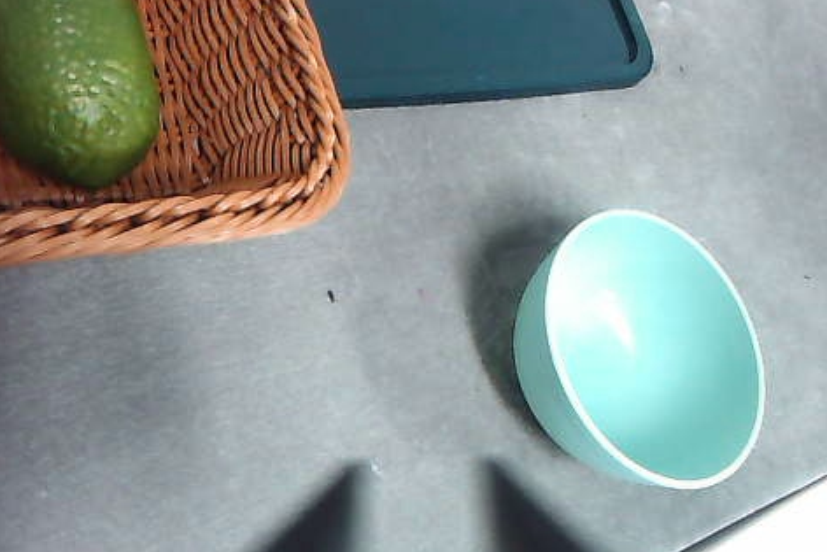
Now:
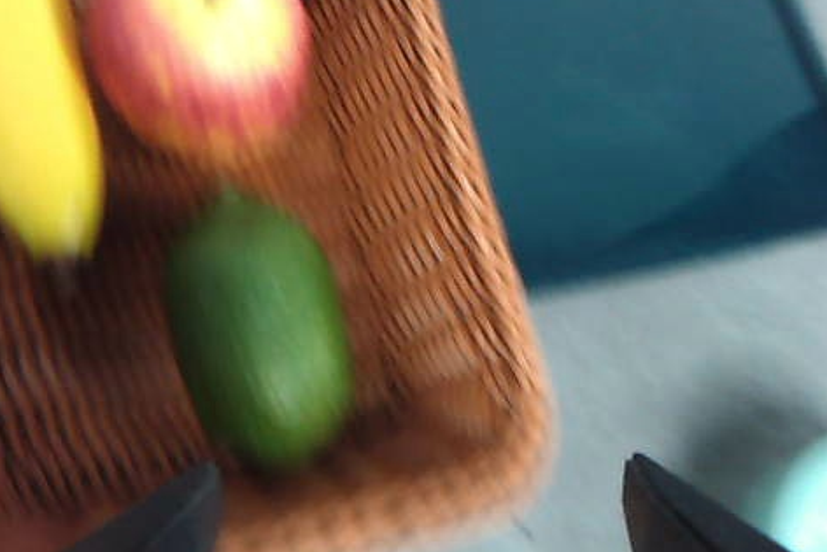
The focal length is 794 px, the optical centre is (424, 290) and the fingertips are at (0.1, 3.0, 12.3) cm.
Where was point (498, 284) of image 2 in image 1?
[303, 41]
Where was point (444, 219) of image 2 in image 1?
out of view
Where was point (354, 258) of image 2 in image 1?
[164, 40]
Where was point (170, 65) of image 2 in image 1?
out of view
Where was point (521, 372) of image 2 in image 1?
[319, 111]
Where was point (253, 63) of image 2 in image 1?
out of view
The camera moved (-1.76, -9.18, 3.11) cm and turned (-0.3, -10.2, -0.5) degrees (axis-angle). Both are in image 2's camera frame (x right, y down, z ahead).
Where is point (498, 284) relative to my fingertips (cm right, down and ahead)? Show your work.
In image 1: (303, 41)
Lens distortion: small
Corrected for the turn = (303, 41) rotated by (0.3, 10.2, 0.5) degrees = (447, 39)
Disparity in y = 39 − 284 = -245 px
Pixels from centre = 39 − 290 = -251 px
Depth = (focal length × move down − pixels from centre × move ahead) / disparity = (794 × (-9.18) − (-251) × 3.11) / (-245) = (-7288.92 − (-780.61)) / (-245) = -6508.31 / (-245) = 26.6 cm
Right of the camera = (x − centre x) × depth / focal length = (498 − 424) × 26.6 / 794 = 2.5 cm
Down from the camera = (y − centre y) × depth / focal length = (284 − 290) × 26.6 / 794 = -0.2 cm
Offset = (right, down, depth) − fingertips = (2.5, -0.2, 26.6) − (0.1, 3.0, 12.3) = (2.4, -3.2, 14.3) cm
Between the fingers? no
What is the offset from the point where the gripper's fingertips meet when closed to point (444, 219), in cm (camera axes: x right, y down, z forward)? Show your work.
In image 1: out of view, so can't triangulate
Estimated depth ≈ 27.5 cm
Right of the camera = (x − centre x) × depth / focal length = (444 − 424) × 27.5 / 794 = 0.7 cm
Down from the camera = (y − centre y) × depth / focal length = (219 − 290) × 27.5 / 794 = -2.5 cm
Offset = (right, down, depth) − fingertips = (0.7, -2.5, 27.5) − (0.1, 3.0, 12.3) = (0.6, -5.5, 15.2) cm
Between the fingers? no
